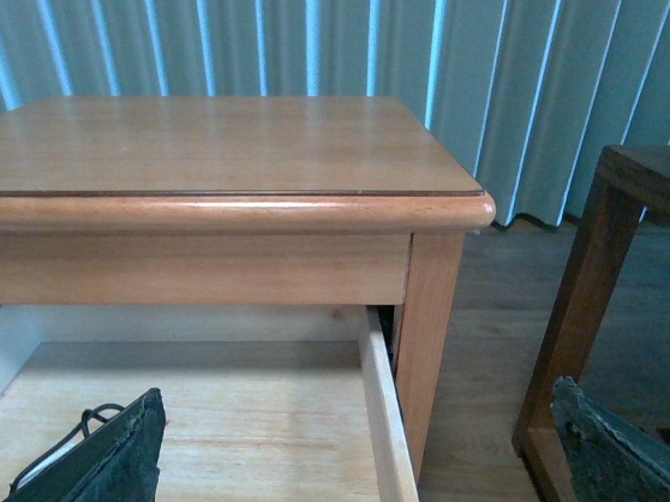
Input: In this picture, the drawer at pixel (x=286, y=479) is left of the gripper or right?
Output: left
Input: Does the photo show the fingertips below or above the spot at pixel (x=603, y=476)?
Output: above
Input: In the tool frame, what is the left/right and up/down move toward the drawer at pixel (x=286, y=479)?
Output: left: 29 millimeters, then down: 235 millimeters
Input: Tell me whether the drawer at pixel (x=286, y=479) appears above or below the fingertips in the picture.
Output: below
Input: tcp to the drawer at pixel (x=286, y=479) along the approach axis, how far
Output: about 168 millimeters
